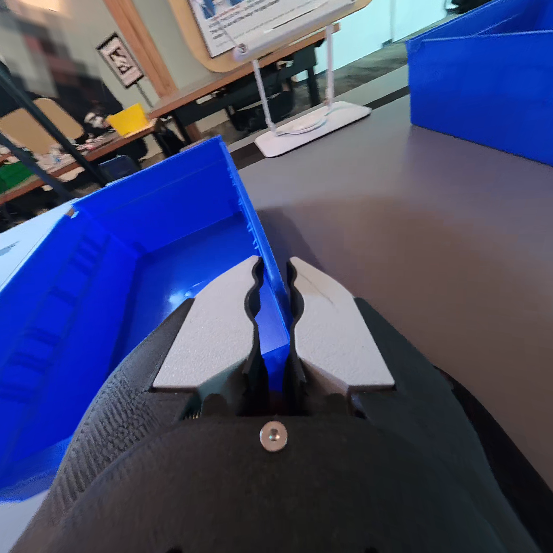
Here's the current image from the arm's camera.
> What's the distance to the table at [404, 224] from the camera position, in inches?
Looks like 9.3 in.
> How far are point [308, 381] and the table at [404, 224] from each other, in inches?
About 8.7 in, straight-line.
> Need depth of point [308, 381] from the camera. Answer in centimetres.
Around 7.0 cm.
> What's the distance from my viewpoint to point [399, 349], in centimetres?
7.3 cm from the camera.
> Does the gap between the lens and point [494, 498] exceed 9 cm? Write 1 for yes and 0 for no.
0
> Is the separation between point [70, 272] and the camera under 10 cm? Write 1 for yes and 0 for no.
0
